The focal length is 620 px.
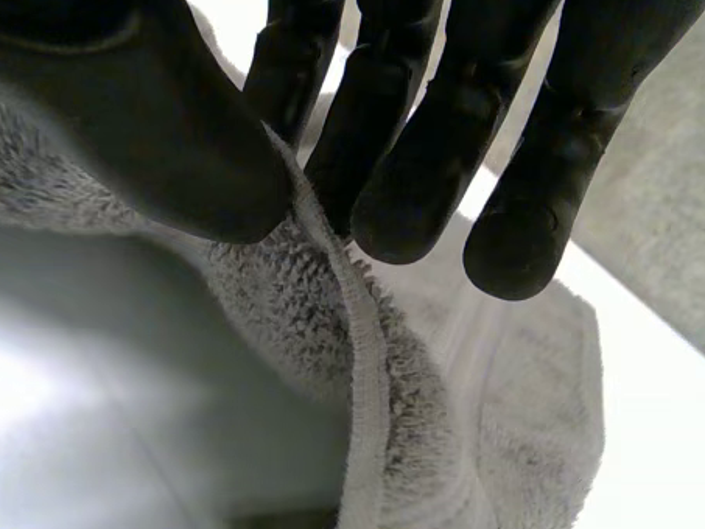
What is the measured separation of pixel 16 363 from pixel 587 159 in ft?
0.535

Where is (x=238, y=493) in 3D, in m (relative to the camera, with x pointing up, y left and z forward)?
(-0.070, 0.035, 0.182)

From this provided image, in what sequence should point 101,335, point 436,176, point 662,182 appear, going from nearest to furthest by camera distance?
point 436,176
point 101,335
point 662,182

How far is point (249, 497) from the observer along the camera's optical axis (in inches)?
7.21

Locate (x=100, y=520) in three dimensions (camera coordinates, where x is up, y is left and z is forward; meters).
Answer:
(-0.068, 0.067, 0.156)

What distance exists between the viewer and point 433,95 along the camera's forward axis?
0.125 m

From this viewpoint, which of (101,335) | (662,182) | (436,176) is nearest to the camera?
(436,176)

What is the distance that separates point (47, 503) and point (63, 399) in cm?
3.3

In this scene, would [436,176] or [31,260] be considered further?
[31,260]

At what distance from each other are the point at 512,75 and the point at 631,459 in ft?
0.937

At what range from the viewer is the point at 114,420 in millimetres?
179

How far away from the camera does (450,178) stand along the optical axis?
121 mm

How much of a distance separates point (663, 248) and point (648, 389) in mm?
203

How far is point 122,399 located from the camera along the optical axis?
0.608 feet

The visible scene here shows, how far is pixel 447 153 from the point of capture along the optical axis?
121mm

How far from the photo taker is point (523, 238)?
0.113 m

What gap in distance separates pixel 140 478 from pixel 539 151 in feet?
0.448

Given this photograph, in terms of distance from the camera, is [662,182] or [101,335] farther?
[662,182]

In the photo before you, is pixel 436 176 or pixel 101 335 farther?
pixel 101 335

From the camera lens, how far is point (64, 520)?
0.151 metres

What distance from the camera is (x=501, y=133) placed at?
0.669 meters

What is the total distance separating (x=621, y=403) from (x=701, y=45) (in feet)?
1.155

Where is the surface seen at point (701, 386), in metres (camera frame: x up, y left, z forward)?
(-0.098, -0.277, 0.497)
